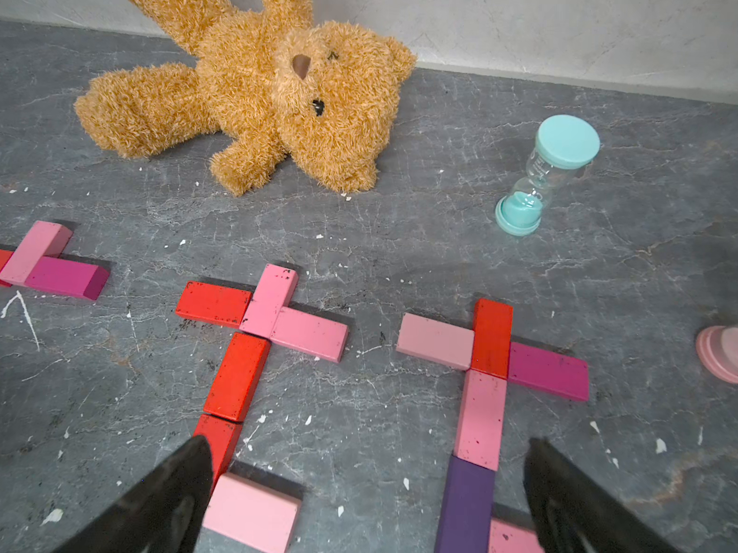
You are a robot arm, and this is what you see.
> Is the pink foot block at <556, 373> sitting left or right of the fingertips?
Right
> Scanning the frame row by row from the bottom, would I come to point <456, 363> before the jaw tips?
No
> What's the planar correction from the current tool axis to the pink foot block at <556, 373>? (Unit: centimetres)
Right: 14.3 cm, down: 9.0 cm
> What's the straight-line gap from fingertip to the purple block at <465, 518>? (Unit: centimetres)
16.8 cm
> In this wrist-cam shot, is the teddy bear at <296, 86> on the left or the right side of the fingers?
Left
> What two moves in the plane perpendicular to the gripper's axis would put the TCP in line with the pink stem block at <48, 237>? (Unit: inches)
Left: 12.5 in, down: 0.8 in
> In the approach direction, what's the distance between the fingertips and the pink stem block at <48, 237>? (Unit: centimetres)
22.3 cm
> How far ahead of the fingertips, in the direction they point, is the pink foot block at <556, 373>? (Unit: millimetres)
127 mm
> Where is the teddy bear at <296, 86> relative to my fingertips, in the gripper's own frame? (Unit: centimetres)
Left: 6.6 cm, up: 9.9 cm, forward: 23.9 cm
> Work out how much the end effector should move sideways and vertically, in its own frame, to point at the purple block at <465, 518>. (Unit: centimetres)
Right: 6.2 cm, down: 14.5 cm
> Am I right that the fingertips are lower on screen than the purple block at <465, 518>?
No
